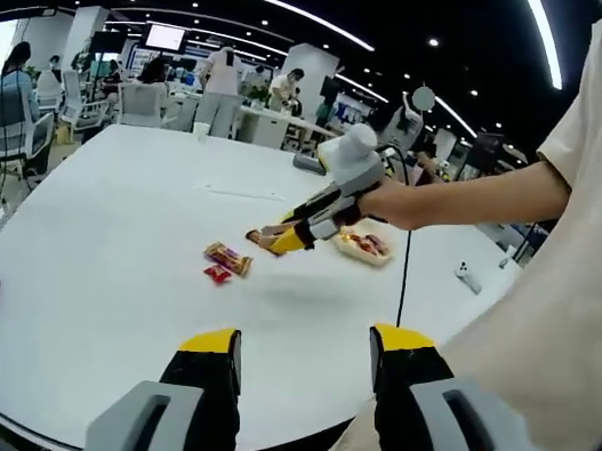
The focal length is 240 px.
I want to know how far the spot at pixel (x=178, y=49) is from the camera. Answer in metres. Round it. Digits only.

2.0

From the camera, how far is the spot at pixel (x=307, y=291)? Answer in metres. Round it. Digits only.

0.4

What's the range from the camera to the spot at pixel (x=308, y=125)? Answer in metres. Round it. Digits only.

3.3

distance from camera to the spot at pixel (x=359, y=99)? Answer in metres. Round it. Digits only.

5.1

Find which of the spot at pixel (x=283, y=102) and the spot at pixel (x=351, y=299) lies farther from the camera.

spot at pixel (x=283, y=102)

